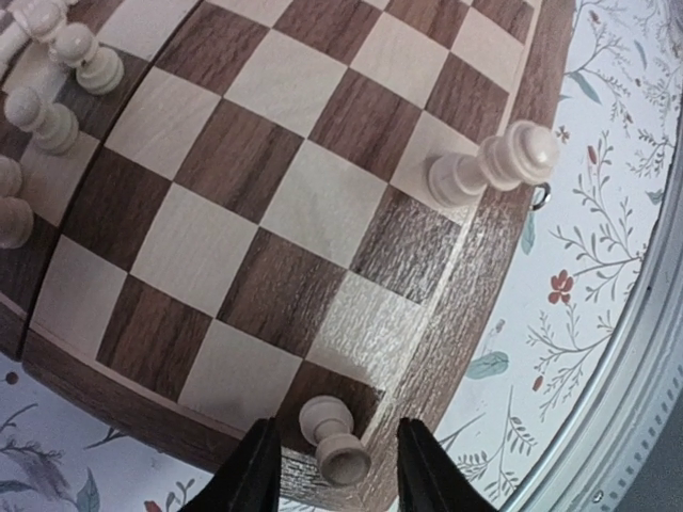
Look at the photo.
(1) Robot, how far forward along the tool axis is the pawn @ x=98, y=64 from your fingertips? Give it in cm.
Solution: 3.8 cm
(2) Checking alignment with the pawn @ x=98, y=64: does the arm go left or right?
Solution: left
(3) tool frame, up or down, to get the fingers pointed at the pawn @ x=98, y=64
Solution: up
